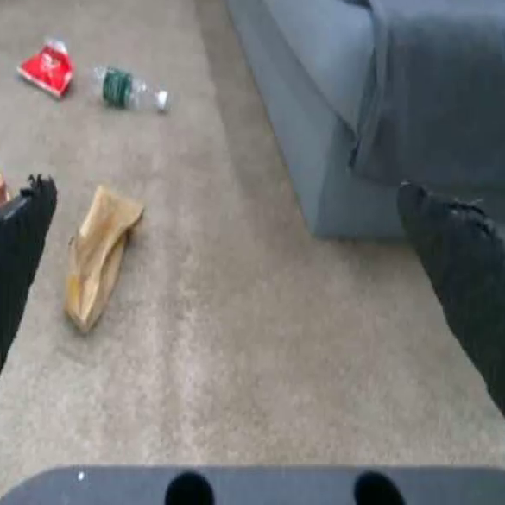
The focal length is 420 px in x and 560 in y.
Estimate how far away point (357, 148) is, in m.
0.566
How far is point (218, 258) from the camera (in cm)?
67.3
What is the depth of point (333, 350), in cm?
56.6
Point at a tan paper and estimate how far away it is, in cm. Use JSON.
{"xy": [99, 255], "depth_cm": 59.6}
